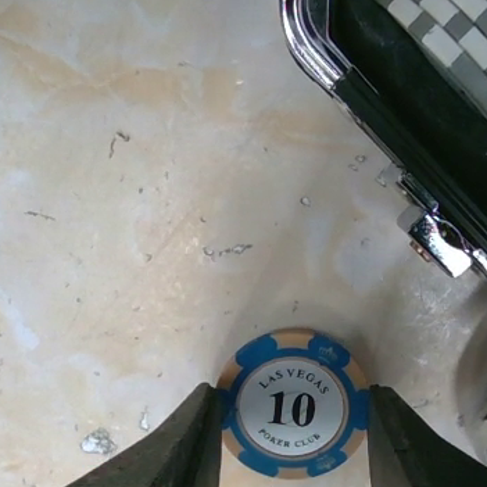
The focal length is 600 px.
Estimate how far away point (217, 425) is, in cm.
11.8
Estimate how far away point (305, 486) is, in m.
0.165
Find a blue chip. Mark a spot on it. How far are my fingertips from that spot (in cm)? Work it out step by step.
Where the fingertips would meet: pixel (302, 396), depth ≈ 14.9 cm
Blue chip: pixel (290, 386), depth ≈ 14.9 cm
Ahead = object depth - fingertip depth = 14.9 - 14.9 = 0.0 cm
Right of the fingertips ≈ -0.3 cm
Down from the fingertips ≈ -0.2 cm
Straight-line distance = √(ahead² + right² + down²) = √(0.0² + (-0.3)² + (-0.2)²) = 0.4 cm
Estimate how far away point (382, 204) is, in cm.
14.1
